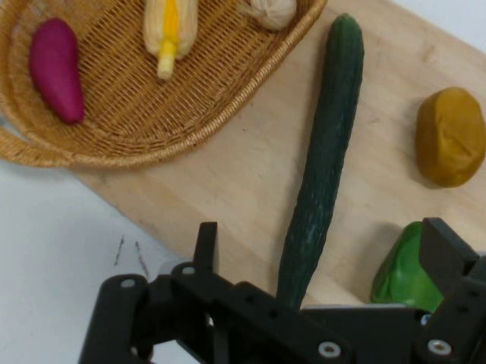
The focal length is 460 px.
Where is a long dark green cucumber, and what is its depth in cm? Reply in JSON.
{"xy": [322, 159], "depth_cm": 42.3}
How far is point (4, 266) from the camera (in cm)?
46.4
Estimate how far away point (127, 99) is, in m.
0.485
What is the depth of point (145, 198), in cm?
46.0
